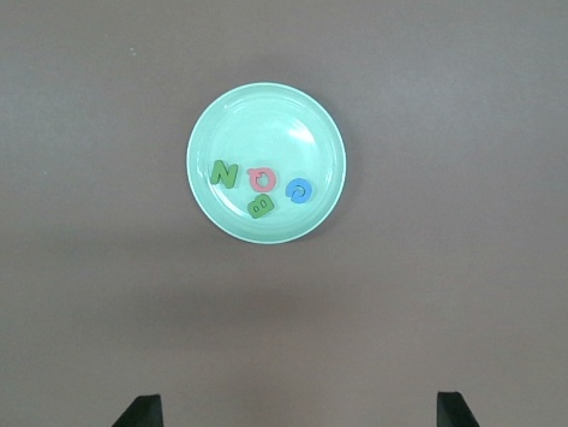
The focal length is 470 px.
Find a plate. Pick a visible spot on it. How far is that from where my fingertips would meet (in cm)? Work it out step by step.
Where the fingertips would meet: at (299, 401), depth ≈ 16.4 cm
Plate: at (264, 154), depth ≈ 59.7 cm
Ahead = object depth − fingertip depth = 59.7 − 16.4 = 43.3 cm
Right of the fingertips ≈ -7.3 cm
Down from the fingertips ≈ -15.8 cm
Straight-line distance = √(ahead² + right² + down²) = √(43.3² + (-7.3)² + (-15.8)²) = 46.7 cm
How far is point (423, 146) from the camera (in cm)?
59.4
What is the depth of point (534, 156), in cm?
59.2
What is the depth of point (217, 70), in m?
0.58
